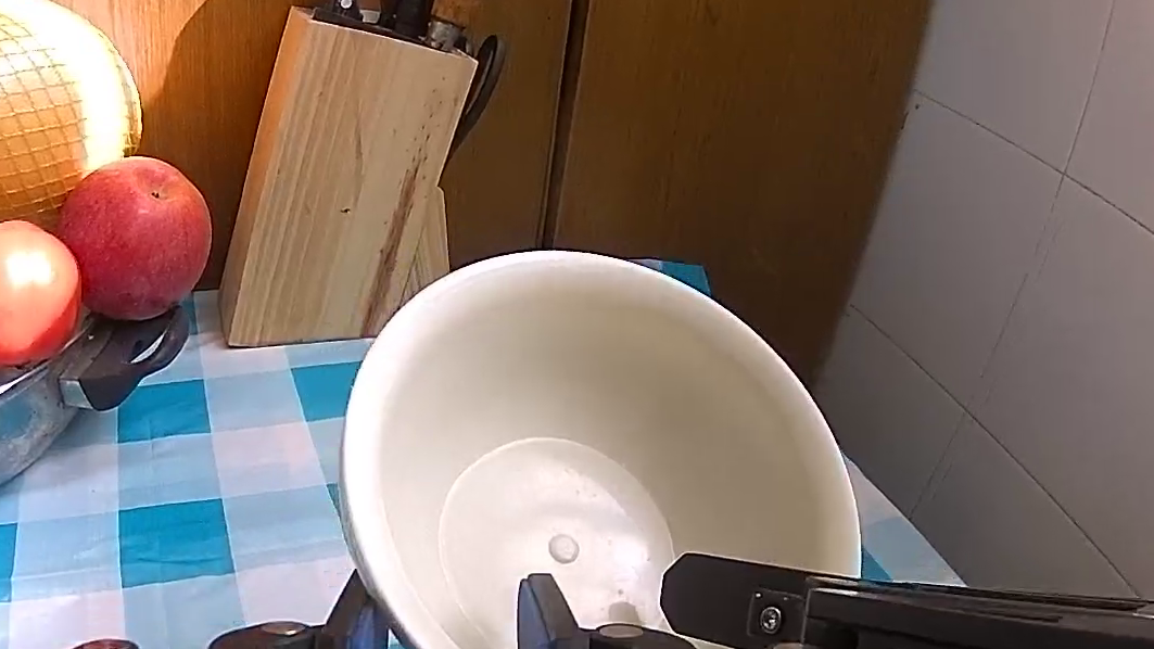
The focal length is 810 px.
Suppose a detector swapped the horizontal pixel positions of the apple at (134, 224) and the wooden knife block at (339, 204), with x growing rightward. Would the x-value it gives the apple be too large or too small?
too large
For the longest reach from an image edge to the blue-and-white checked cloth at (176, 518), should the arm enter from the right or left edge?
right
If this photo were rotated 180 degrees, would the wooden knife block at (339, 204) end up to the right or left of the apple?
left
